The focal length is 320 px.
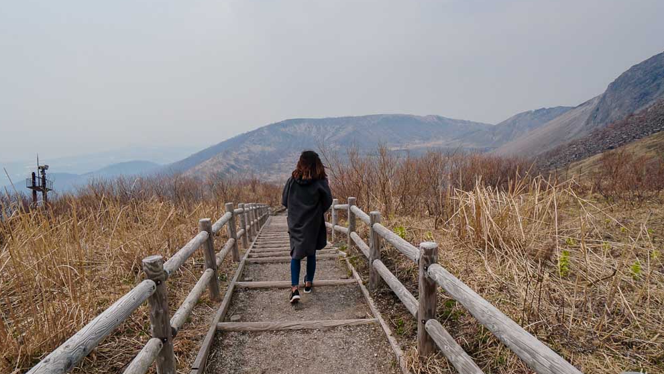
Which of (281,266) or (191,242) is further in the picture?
(281,266)

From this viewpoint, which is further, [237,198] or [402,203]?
[237,198]

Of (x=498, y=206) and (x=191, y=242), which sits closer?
(x=191, y=242)

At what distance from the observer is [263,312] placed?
380cm

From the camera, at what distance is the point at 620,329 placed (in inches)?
101

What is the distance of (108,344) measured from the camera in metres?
2.69

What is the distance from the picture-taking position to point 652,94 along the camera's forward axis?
8002 centimetres

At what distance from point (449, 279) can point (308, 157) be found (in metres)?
2.12

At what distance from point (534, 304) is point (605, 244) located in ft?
5.04

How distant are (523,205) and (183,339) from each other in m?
4.48

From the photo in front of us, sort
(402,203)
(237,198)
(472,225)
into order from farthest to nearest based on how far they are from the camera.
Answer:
(237,198) > (402,203) > (472,225)

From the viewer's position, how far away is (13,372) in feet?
6.77

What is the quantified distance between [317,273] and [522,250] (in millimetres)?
2907

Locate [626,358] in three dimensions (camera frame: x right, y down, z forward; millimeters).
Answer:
(2013, 1176, 2293)

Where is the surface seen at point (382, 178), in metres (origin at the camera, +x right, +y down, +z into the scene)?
(1.21, -0.21, 7.84)

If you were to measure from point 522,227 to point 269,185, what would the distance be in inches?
934

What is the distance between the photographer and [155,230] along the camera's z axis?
495 centimetres

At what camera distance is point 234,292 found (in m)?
4.24

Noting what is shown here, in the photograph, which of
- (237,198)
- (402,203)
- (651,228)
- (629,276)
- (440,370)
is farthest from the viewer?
(237,198)

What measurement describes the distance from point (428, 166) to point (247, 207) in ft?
15.3

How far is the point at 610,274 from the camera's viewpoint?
3186 millimetres

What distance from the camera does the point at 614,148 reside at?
30066mm

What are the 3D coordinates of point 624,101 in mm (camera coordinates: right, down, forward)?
(71264, -20810, 81478)
